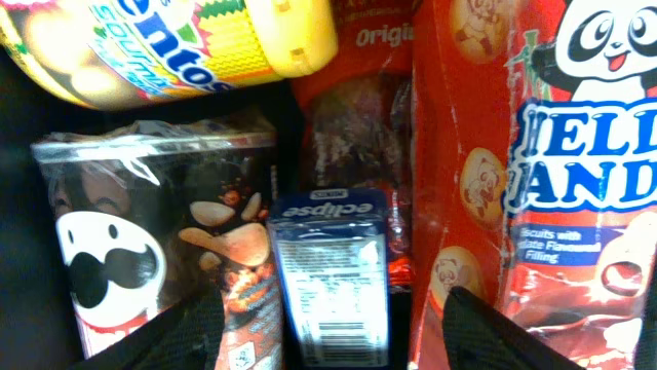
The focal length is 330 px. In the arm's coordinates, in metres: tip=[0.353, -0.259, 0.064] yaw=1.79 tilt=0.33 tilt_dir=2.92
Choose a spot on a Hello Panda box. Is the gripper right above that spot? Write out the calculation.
Hello Panda box: at (535, 217)
Going straight down, the gripper lands at: (320, 277)
Offset right in the image ≈ 0.049 m
Offset up in the image ≈ 0.028 m
Image right, in the arm's axes = (cos(yaw), sin(yaw)) = (cos(1.79), sin(1.79)) = (-0.217, 0.976)
Image up, in the arm's axes = (-sin(yaw), cos(yaw)) = (-0.976, -0.217)
Move = offset right × image right + offset up × image up = 0.049 × (-0.217, 0.976) + 0.028 × (-0.976, -0.217) = (-0.038, 0.042) m
New position = tip + move = (0.353, -0.259) + (-0.038, 0.042) = (0.315, -0.217) m
Length of the move = √((-0.038)² + 0.042²) = 0.057 m
Lined up (within 0.02 m)? 0.057 ≥ 0.02, so no
